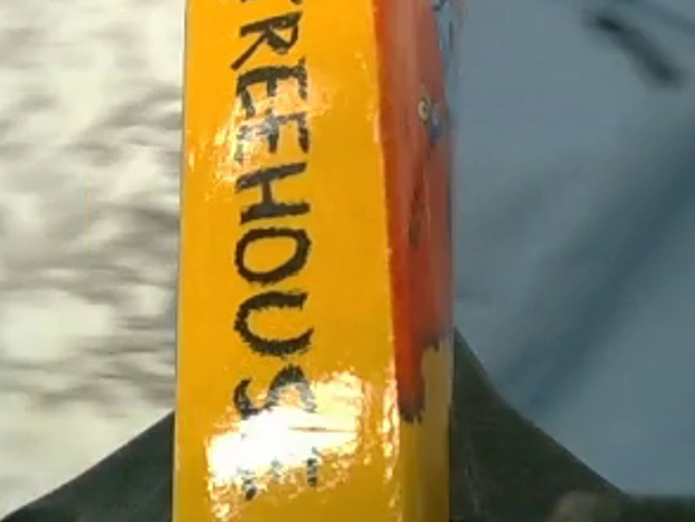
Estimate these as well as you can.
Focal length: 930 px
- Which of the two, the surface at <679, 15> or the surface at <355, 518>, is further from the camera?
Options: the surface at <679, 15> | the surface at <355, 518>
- the surface at <679, 15>
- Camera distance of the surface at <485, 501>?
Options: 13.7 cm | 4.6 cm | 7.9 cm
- 7.9 cm
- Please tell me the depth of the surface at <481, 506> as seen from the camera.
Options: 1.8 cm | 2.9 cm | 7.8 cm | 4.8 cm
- 7.8 cm
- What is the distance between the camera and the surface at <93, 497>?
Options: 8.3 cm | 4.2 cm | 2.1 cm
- 8.3 cm
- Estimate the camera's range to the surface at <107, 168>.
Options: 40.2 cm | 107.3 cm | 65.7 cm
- 65.7 cm
